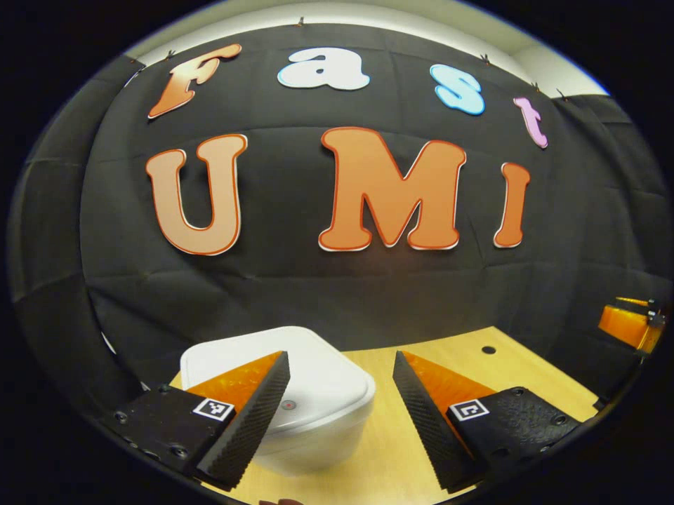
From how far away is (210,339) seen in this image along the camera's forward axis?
22.85 inches

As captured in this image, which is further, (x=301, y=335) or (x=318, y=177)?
(x=318, y=177)

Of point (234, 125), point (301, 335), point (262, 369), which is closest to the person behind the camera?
point (262, 369)

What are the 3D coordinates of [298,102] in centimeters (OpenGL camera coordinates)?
(-8.9, 39.4, -40.5)

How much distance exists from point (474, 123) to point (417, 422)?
0.74m

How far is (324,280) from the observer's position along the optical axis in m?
0.54

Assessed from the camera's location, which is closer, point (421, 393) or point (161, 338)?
point (421, 393)

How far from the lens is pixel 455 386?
0.277ft

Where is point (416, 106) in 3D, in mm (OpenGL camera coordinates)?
(202, 431, -436)

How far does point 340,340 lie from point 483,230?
0.56 meters

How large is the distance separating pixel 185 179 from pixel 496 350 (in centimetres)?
108.4

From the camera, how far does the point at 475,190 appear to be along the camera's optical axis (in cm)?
50.7

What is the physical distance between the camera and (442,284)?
58.4cm

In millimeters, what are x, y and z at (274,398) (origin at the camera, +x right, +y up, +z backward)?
(-37, -97, -102)

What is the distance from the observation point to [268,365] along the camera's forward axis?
0.12m

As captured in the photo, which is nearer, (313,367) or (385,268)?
(313,367)

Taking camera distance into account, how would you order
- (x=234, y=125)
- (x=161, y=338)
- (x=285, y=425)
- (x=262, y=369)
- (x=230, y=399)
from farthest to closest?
(x=161, y=338) > (x=234, y=125) > (x=285, y=425) > (x=262, y=369) > (x=230, y=399)

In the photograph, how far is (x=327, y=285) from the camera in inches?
21.33

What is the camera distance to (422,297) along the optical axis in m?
0.59

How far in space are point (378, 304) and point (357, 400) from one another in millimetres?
403

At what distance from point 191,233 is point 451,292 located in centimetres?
72.9

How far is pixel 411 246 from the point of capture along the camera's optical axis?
52.7 centimetres

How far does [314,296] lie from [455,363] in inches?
19.65
